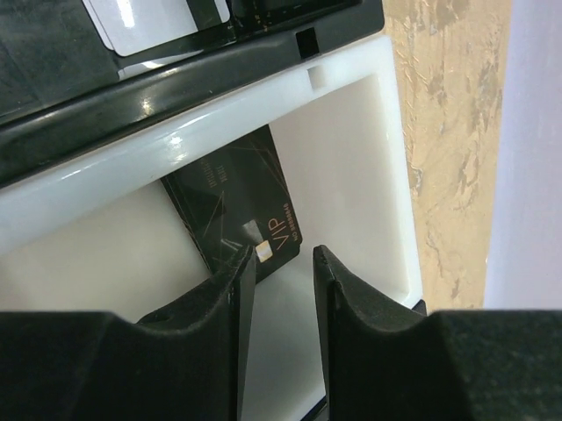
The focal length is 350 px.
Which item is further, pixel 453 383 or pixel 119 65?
pixel 119 65

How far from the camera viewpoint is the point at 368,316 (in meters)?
0.074

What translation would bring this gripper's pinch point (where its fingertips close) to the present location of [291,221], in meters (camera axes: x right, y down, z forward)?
(0.004, -0.012, 0.050)

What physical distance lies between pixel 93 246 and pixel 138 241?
0.71 inches

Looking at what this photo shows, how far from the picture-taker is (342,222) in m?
0.169

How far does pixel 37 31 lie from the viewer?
0.385ft

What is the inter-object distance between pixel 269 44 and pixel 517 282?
449 mm

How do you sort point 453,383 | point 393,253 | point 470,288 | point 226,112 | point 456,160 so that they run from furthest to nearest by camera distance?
point 470,288, point 456,160, point 393,253, point 226,112, point 453,383

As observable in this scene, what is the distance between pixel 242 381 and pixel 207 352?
5.1 centimetres

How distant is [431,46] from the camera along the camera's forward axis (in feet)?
0.825

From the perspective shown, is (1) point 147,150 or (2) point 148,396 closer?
(2) point 148,396

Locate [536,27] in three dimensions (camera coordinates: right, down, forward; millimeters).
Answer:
(237, -178, 324)

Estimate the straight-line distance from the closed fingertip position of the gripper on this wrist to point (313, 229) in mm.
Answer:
46

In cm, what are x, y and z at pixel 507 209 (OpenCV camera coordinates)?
(25.3, -0.7, 39.1)

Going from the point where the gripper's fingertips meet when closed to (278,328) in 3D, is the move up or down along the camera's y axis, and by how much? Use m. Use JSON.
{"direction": "down", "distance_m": 0.040}

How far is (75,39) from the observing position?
124mm

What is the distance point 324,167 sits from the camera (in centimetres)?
15.7

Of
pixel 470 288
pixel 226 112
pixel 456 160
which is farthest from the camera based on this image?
pixel 470 288

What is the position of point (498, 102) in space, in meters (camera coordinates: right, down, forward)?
(0.205, -0.110, 0.330)

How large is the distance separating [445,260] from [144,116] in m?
0.333

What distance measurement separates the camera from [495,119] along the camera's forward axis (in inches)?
13.18

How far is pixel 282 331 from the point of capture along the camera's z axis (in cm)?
16.7

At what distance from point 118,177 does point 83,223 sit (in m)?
0.082

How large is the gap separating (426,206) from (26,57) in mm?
279

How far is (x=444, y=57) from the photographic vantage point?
0.865ft

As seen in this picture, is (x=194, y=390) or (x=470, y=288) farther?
(x=470, y=288)

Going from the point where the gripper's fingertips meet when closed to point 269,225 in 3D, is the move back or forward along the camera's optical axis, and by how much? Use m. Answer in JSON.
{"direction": "forward", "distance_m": 0.042}
